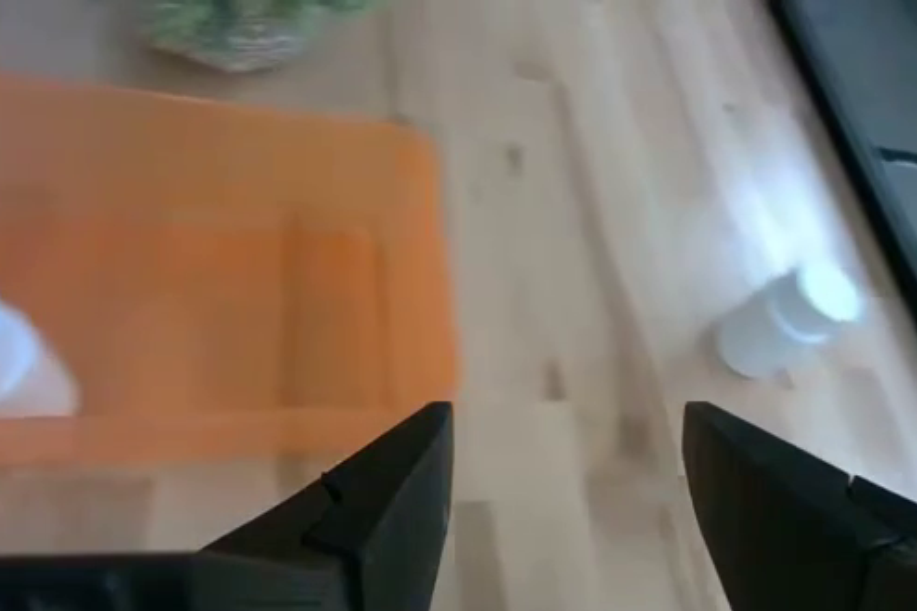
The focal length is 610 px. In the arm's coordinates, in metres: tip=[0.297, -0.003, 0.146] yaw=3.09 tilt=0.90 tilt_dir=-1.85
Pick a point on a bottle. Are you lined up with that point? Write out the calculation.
Bottle: at (2, 379)
Where the gripper would land if lowered vertically: (440, 566)
Error right in the image ≈ -0.142 m
Error up in the image ≈ 0.037 m
Image right, in the arm's axes = (cos(yaw), sin(yaw)) = (cos(3.09), sin(3.09)) = (-0.999, 0.052)
Image up, in the arm's axes = (-sin(yaw), cos(yaw)) = (-0.052, -0.999)
Move = error right × image right + error up × image up = -0.142 × (-0.999, 0.052) + 0.037 × (-0.052, -0.999) = (0.140, -0.044) m
New position = tip + move = (0.297, -0.003) + (0.140, -0.044) = (0.437, -0.047) m
Length of the move = √(0.140² + (-0.044)²) = 0.147 m
Lined up (within 0.02 m)? 0.147 ≥ 0.02, so no
